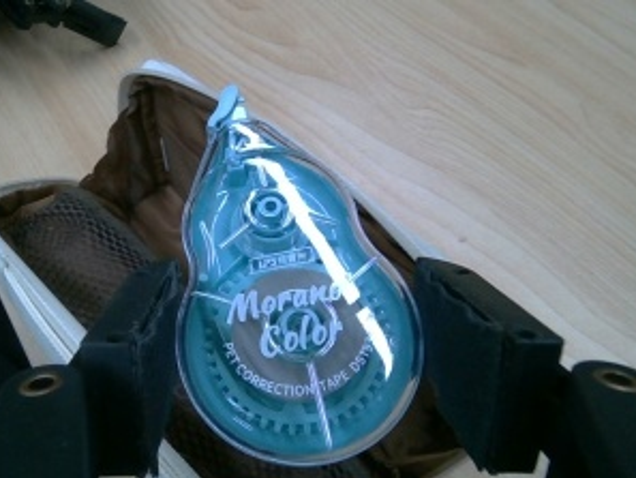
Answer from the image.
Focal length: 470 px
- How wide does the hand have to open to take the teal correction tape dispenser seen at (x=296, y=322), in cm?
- Edge to edge, the teal correction tape dispenser seen at (x=296, y=322) spans 4.0 cm.
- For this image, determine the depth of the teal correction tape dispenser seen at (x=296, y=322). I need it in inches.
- The z-distance from the camera to the teal correction tape dispenser seen at (x=296, y=322) is 3.1 in.
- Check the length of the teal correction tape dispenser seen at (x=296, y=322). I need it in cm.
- Along its longest axis, the teal correction tape dispenser seen at (x=296, y=322) measures 6.0 cm.
